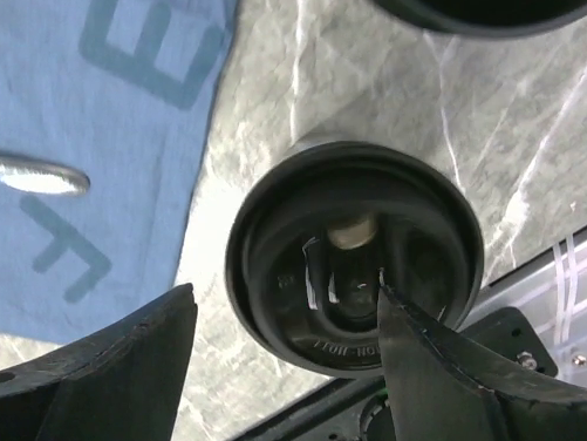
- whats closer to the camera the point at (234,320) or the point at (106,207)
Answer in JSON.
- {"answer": "point at (106,207)"}
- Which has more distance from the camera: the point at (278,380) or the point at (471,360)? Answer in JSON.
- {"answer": "point at (278,380)"}
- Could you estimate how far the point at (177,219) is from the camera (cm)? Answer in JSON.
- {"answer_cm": 24.5}
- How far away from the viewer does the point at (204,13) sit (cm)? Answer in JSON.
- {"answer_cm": 20.7}
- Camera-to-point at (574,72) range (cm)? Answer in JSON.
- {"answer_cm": 23.0}
